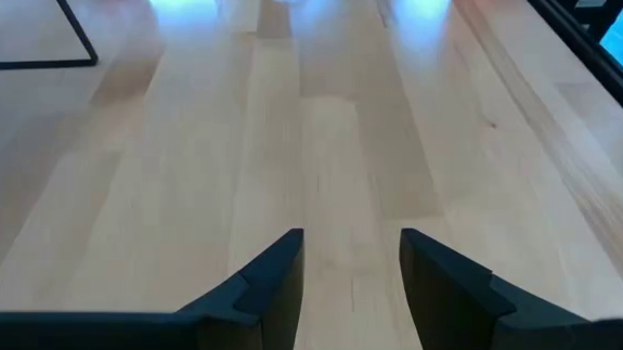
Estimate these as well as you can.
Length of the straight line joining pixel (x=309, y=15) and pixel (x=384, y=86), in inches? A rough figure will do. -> Approximately 6 in.
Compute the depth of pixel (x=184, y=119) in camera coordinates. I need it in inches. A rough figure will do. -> Approximately 12 in.
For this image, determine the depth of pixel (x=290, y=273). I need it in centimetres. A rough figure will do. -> Approximately 8 cm.
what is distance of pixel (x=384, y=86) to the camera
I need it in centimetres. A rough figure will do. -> Approximately 32 cm.
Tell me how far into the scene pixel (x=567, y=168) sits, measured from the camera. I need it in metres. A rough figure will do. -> Approximately 0.26 m.
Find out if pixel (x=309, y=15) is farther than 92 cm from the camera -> No.
